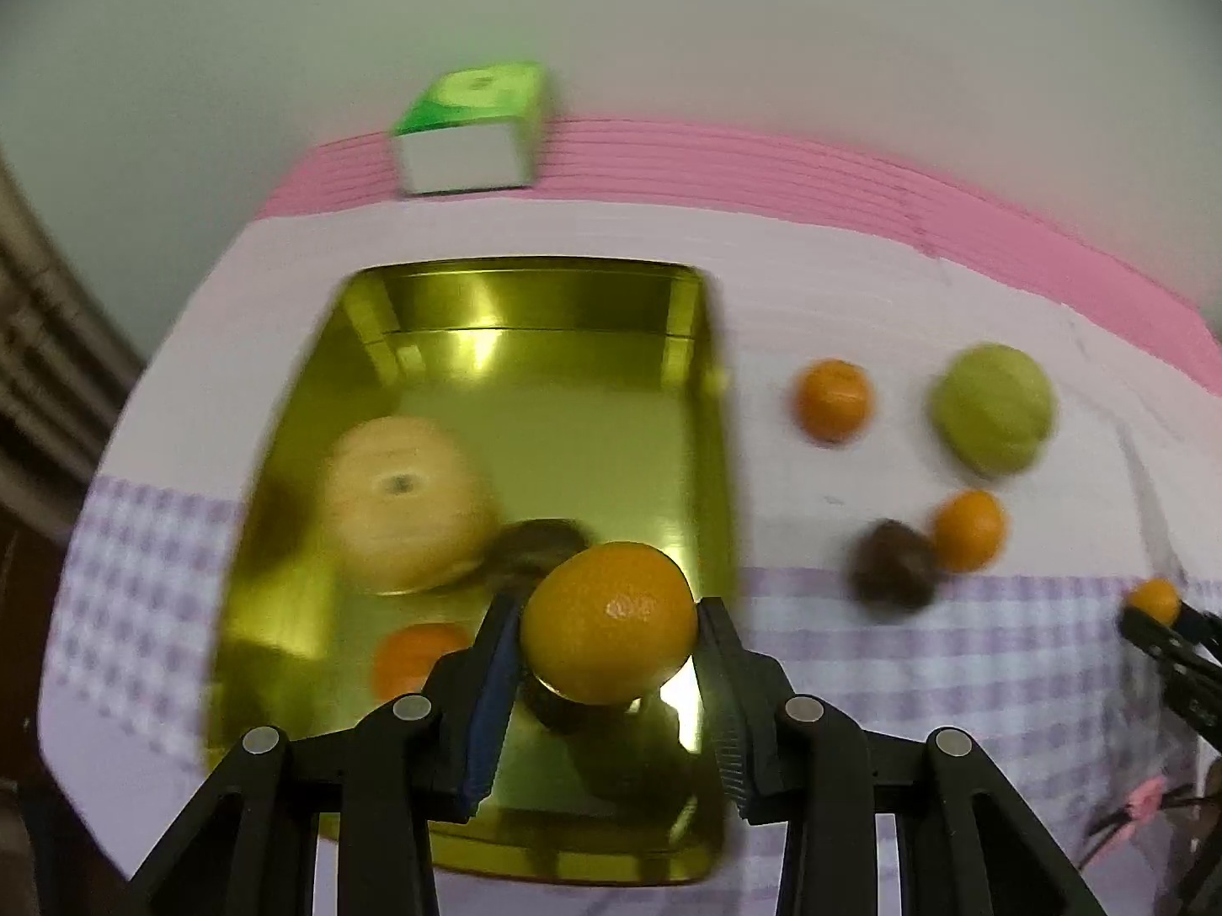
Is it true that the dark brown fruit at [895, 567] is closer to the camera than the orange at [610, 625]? no
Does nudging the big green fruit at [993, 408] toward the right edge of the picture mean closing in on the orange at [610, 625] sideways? no
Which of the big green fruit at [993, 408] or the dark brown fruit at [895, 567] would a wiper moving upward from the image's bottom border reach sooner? the dark brown fruit
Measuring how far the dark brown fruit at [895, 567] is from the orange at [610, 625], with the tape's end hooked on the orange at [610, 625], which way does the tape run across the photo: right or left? right
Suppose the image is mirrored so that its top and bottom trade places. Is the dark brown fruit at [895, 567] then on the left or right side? right
